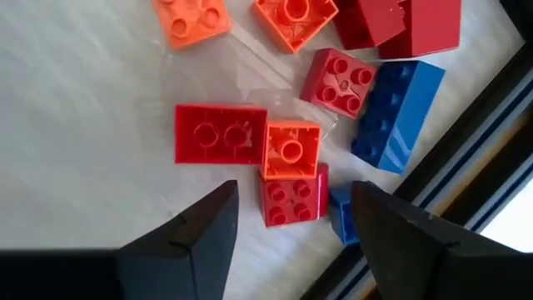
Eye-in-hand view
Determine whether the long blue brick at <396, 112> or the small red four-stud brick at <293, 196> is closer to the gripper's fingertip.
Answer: The small red four-stud brick.
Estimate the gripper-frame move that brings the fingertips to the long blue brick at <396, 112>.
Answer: Right by 6.3 cm / up by 2.2 cm / forward by 5.4 cm.
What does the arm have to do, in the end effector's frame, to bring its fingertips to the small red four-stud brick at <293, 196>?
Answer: Right by 0.6 cm / down by 2.9 cm / forward by 4.9 cm.
